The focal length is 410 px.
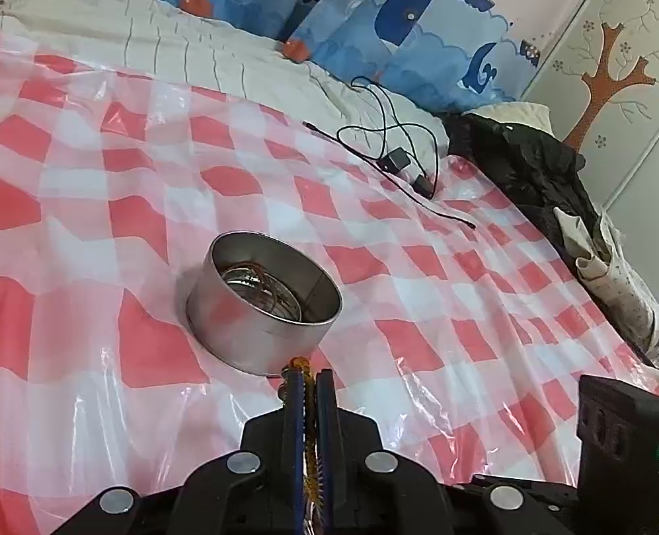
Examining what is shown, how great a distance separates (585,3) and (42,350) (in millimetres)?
2135

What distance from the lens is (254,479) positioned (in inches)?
2.83

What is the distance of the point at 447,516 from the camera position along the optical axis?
0.06m

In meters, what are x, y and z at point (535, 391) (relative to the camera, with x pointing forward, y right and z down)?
(0.368, 0.213, 0.125)

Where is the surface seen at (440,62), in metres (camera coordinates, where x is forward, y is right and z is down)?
(1.066, 0.334, -0.605)

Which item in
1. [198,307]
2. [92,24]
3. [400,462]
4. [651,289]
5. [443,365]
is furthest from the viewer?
[651,289]

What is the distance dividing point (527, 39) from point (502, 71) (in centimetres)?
16.4

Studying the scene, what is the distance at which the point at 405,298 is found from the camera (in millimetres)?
395

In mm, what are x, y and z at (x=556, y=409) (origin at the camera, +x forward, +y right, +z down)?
(378, 252, 153)

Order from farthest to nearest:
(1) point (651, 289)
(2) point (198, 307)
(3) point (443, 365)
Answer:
(1) point (651, 289), (3) point (443, 365), (2) point (198, 307)

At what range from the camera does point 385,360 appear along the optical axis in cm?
31.5

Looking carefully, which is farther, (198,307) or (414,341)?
(414,341)

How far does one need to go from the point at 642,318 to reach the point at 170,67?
3.463 ft

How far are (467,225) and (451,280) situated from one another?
0.27 m

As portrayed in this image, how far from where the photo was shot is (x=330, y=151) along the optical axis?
628 mm

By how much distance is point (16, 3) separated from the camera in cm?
43.5

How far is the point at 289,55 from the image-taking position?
86.5 cm

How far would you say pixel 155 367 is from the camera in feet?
0.65

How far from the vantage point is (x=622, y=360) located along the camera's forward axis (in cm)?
56.2

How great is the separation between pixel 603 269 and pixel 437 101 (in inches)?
28.36

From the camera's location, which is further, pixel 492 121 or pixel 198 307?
pixel 492 121

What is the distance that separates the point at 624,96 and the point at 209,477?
1.87 metres

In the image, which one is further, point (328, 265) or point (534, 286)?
point (534, 286)
